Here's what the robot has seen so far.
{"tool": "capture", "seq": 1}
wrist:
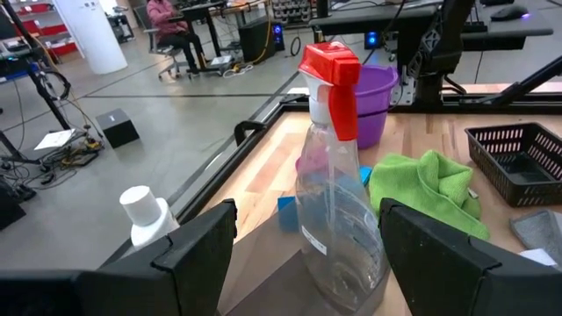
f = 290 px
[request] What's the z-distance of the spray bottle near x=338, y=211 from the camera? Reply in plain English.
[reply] 0.24 metres.
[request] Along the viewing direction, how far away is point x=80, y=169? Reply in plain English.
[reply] Close to 2.58 metres.
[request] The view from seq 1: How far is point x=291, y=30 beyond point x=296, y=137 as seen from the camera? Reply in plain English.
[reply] 4.76 metres more distance.
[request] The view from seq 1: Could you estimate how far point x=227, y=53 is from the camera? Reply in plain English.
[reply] About 4.56 metres from the camera.
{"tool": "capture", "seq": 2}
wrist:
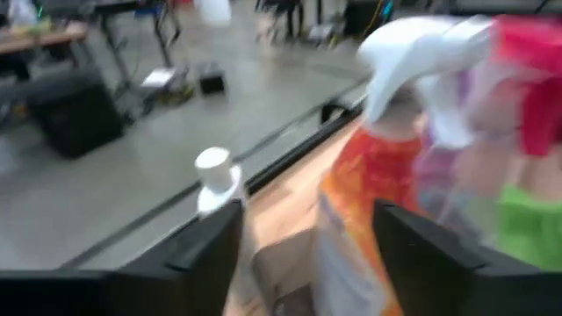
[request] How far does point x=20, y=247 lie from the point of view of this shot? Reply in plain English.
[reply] Estimated at 1.54 metres.
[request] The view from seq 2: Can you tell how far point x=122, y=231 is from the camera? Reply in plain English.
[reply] Maybe 1.58 metres.
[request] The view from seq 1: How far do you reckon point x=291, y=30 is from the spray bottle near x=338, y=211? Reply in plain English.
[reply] approx 5.75 metres
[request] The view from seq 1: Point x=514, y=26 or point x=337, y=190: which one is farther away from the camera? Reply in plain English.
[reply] Point x=514, y=26 is further.
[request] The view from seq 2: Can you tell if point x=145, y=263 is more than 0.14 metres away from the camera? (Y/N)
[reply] N.
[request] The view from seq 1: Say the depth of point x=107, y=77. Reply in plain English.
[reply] It's about 5.07 metres away.
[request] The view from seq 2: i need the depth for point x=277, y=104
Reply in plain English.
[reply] Depth: 2.74 metres.
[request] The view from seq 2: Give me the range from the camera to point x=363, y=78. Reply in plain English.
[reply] Approximately 3.06 metres.
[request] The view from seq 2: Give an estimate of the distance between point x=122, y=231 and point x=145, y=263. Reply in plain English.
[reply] That's roughly 1.79 metres.
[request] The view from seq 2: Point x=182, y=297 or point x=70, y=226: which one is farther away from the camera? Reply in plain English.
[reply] That's point x=70, y=226.
